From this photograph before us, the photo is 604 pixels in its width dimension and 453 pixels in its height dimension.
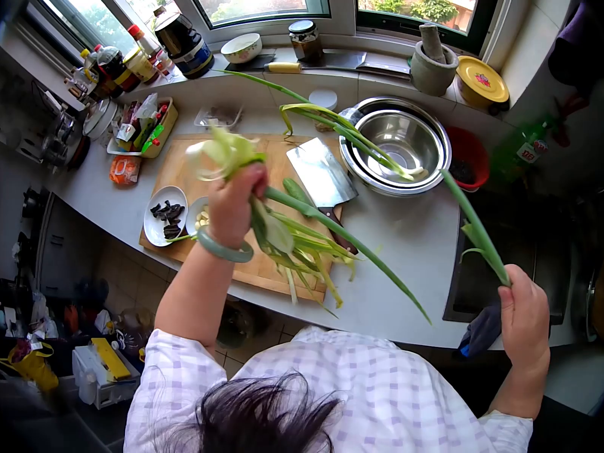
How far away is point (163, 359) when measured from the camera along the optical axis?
0.20 meters

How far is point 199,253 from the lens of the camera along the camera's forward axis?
9.81 inches

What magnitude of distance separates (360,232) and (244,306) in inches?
34.46

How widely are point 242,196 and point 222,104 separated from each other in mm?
660

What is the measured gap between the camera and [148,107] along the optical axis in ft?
1.97

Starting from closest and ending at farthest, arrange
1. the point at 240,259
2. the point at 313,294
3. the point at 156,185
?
the point at 240,259
the point at 313,294
the point at 156,185

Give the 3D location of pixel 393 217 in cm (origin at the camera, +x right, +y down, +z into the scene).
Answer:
(21.3, -2.0, 51.3)

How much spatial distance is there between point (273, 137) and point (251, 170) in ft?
1.35

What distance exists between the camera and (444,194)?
1.592 ft

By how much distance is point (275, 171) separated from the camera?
579 mm

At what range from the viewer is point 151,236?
57.0 centimetres

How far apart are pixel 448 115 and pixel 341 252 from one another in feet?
1.46

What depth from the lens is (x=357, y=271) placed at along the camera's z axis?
492mm

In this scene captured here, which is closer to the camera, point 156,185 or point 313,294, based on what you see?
point 313,294

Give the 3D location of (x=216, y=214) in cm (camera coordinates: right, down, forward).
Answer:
(-8.7, -1.2, 22.6)

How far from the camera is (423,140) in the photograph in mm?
475

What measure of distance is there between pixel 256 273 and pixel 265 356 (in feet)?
0.83

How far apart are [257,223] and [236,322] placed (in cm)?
102.2

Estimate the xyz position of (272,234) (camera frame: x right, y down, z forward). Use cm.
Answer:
(-3.3, 0.9, 26.5)

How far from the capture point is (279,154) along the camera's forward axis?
22.70 inches

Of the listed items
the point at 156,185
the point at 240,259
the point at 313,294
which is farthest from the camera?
the point at 156,185
